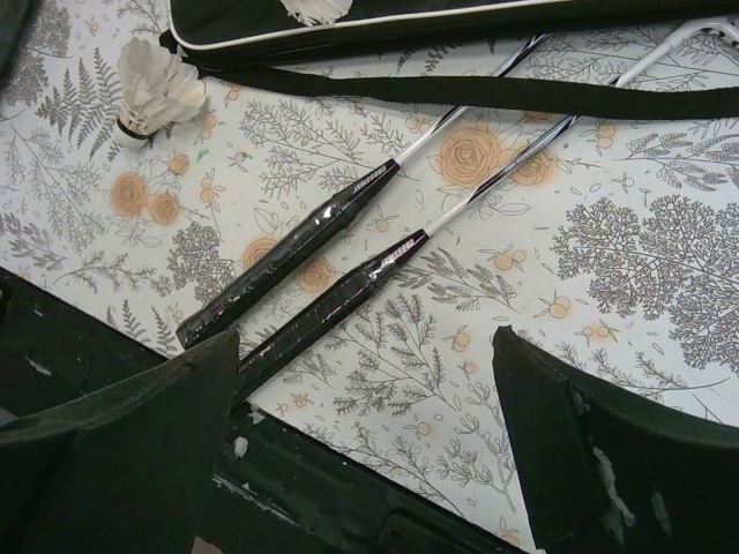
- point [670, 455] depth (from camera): 6.1 cm
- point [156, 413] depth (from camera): 9.1 cm
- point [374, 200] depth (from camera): 33.2 cm
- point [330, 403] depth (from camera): 34.0 cm
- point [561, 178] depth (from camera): 29.8 cm
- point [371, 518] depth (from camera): 33.2 cm
